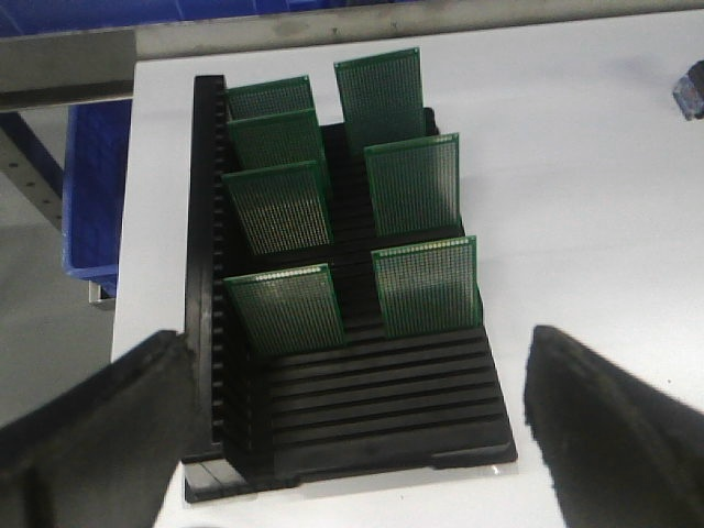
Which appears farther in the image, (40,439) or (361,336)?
(361,336)

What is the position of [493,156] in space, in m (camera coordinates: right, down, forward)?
(0.118, -0.069, 0.453)

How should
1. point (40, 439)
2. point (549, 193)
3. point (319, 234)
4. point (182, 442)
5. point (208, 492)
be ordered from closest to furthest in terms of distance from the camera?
point (40, 439) → point (182, 442) → point (208, 492) → point (319, 234) → point (549, 193)

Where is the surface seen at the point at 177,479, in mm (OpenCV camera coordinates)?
(-109, 149, 338)

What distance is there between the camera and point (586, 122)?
1.535 ft

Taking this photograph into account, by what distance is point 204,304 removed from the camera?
295 millimetres

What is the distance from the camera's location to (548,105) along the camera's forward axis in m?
0.478

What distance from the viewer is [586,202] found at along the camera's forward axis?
0.431 m

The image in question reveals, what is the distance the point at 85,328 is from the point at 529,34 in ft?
3.402

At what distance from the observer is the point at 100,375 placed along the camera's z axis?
85 millimetres

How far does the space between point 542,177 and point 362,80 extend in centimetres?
17.3

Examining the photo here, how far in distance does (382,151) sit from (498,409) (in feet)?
0.562

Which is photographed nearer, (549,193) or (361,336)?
(361,336)

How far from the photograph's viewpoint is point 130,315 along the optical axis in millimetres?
387

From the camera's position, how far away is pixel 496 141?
0.460 meters

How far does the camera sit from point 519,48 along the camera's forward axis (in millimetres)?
509

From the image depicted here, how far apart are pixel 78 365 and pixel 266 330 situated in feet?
3.091

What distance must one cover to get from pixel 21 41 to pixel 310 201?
1.042 ft

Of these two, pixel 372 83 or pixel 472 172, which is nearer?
pixel 372 83

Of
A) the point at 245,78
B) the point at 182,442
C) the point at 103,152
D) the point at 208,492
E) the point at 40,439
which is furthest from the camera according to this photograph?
the point at 103,152

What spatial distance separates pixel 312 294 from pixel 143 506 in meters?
0.225

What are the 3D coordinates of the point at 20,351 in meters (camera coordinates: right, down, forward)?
(-0.687, 0.231, 1.124)

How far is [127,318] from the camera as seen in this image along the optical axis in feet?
1.266
